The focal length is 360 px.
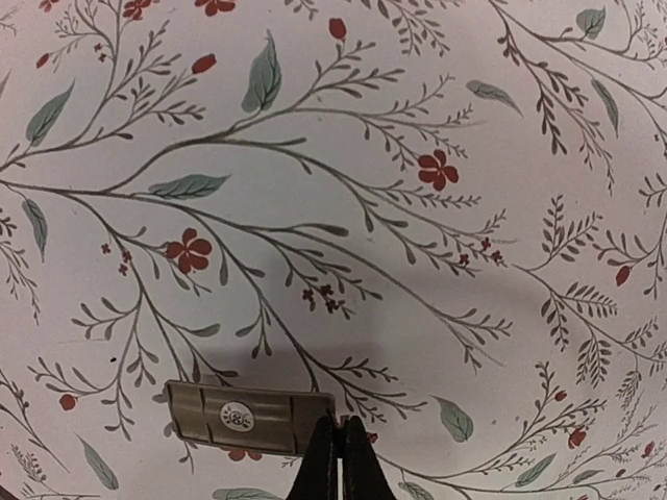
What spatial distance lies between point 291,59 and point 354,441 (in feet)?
0.388

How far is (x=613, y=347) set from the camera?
0.125 meters

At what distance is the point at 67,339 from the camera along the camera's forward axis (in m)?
0.111

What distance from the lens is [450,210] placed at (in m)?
0.117

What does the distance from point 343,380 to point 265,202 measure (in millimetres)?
66

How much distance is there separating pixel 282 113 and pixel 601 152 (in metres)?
0.132

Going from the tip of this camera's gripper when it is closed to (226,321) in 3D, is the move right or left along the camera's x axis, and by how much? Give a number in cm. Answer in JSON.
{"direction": "left", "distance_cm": 3.8}

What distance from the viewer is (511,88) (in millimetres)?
116

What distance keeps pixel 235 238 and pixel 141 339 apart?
0.052 m

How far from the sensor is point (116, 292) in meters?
0.112

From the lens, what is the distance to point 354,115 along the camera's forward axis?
0.113 m

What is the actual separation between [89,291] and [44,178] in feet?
0.164

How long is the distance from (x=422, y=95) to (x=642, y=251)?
12.7cm

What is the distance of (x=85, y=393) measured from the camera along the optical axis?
0.113m

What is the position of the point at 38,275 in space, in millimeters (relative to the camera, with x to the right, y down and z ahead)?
(-120, 11, 109)

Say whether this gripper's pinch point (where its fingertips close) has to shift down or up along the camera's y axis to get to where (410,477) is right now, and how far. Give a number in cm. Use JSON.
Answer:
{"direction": "down", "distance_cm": 4.1}

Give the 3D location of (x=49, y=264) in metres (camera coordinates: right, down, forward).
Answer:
(-0.113, 0.006, 0.109)

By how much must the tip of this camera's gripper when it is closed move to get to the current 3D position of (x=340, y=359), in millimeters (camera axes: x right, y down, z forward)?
(0, -14, 24)

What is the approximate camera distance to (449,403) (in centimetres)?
12.1

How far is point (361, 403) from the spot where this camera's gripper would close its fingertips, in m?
0.027

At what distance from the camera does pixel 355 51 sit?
11.2cm

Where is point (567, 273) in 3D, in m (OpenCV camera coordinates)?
(0.093, 0.010, 0.121)
